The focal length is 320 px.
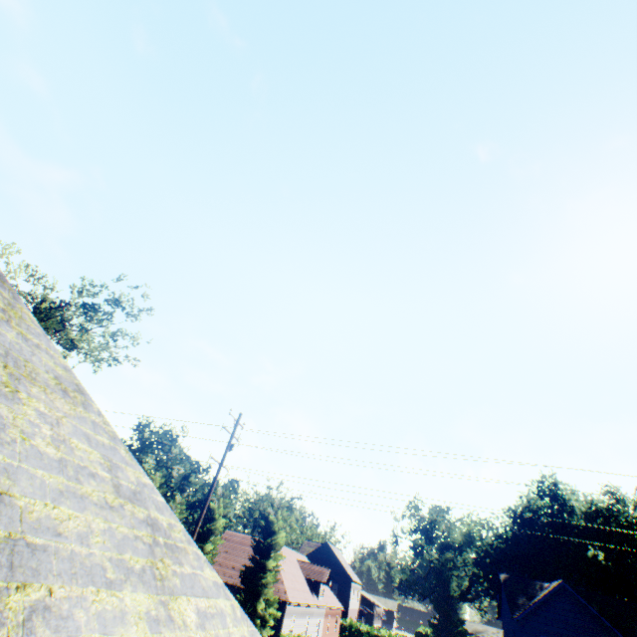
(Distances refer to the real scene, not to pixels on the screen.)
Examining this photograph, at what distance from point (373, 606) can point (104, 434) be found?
314 ft

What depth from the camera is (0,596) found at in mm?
1993

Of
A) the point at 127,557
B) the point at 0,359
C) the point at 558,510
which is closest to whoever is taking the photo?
the point at 127,557

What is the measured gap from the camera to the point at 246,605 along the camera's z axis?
25.4 meters

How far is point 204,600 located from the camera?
3.90 meters

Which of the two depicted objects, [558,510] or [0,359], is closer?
[0,359]

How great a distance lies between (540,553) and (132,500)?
2647 inches

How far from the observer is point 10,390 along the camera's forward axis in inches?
132

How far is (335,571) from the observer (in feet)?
175

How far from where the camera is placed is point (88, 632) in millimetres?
2336

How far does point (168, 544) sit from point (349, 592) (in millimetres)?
62880

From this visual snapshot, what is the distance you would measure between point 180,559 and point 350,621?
59.2 meters

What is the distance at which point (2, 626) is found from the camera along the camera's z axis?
6.23 ft

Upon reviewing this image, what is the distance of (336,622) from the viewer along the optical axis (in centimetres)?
4322

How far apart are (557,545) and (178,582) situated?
68132 mm

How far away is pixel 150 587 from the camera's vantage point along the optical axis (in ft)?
10.6

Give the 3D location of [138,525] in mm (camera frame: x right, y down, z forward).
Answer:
(-2121, 2438, 3760)

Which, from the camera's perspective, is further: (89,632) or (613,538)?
(613,538)

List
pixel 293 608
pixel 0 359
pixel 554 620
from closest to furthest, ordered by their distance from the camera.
pixel 0 359 → pixel 293 608 → pixel 554 620

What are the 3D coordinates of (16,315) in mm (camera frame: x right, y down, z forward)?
(-4305, -50, 4539)

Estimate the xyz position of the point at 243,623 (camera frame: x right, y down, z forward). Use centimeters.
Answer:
(-103, 416, 435)

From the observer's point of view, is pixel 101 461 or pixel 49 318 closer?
pixel 101 461

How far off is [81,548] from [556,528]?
7006cm
